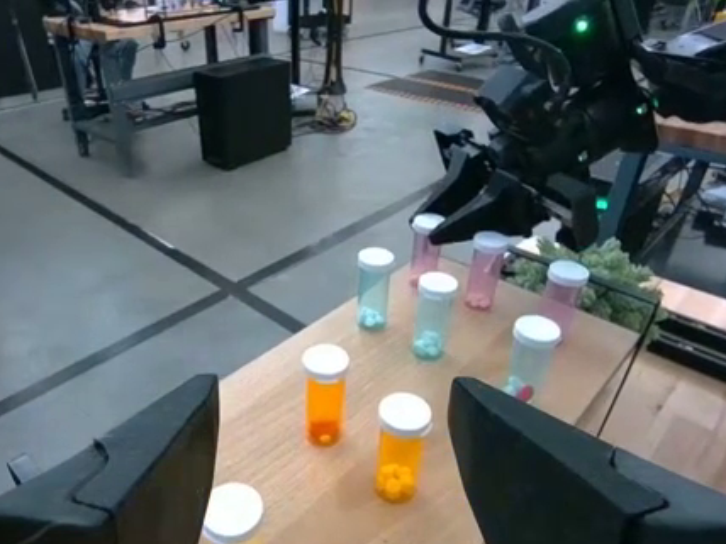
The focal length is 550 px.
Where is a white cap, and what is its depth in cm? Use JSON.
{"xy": [236, 507], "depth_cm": 22.8}
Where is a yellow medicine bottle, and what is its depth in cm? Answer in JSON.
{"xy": [402, 407], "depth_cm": 28.1}
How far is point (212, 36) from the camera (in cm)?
370.4
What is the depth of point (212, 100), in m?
3.195
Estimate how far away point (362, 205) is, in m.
2.933
